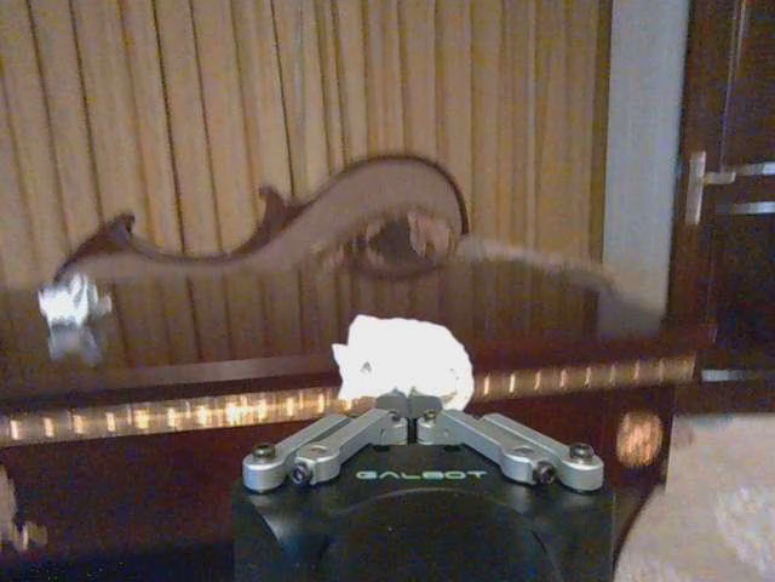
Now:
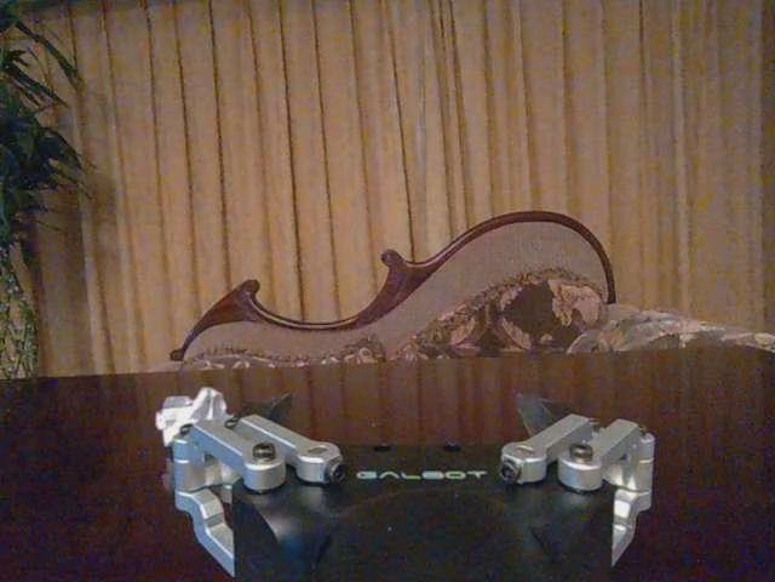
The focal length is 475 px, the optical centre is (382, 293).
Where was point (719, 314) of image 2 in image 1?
[556, 248]
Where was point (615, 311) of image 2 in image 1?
[467, 242]
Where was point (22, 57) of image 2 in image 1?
out of view
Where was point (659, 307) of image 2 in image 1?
[508, 239]
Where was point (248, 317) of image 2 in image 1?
[125, 251]
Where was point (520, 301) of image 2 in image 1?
[383, 233]
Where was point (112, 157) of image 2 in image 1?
out of view
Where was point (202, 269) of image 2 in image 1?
[69, 201]
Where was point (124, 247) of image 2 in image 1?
out of view
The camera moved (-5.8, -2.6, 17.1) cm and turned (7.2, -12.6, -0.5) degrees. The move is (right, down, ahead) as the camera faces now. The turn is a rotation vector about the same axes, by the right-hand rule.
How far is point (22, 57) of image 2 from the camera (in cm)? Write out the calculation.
In image 1: out of view, so can't triangulate
Depth ~ 220.0 cm
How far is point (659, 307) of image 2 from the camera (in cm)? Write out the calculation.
In image 1: (508, 239)
Lens distortion: small
Corrected for the turn = (508, 239) rotated by (-7.2, 12.6, 0.5) degrees = (628, 299)
Disparity in x = 628 - 659 = -31 px
Pixels from centre = 628 - 382 = 246 px
Depth = (focal length * move right - pixels from centre * move ahead) / disparity = (475 * (-5.8) - 246 * 17.1) / (-31) = (-2755 - 4206.6) / (-31) = -6961.6 / (-31) = 224.6 cm
